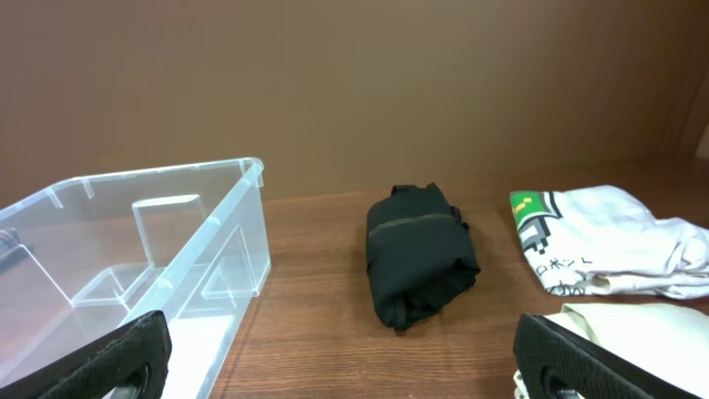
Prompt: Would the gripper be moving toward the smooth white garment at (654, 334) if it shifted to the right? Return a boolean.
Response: true

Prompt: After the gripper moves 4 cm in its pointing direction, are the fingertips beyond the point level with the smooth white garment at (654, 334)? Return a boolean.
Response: false

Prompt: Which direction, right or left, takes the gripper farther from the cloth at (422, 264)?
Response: left

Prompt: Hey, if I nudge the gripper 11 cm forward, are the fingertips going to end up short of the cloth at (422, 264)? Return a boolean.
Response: true

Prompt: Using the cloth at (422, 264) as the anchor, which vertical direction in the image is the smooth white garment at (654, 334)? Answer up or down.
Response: down

